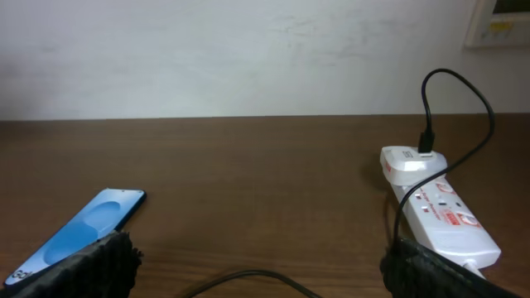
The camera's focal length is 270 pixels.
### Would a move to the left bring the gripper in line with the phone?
Yes

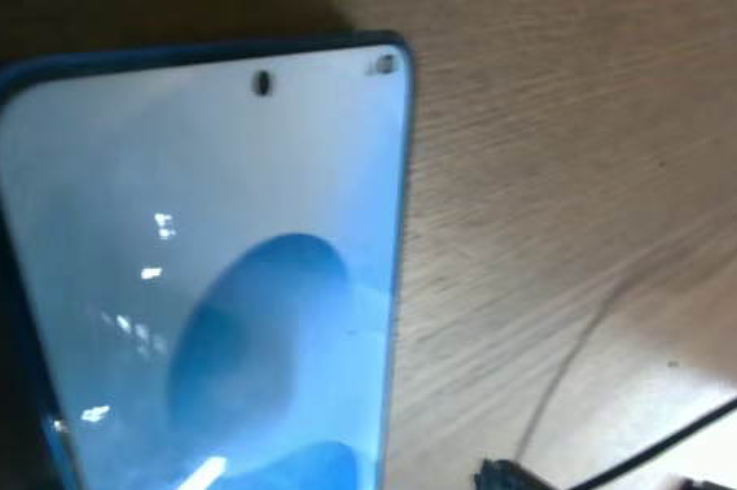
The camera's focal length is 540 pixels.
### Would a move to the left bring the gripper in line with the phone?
Yes

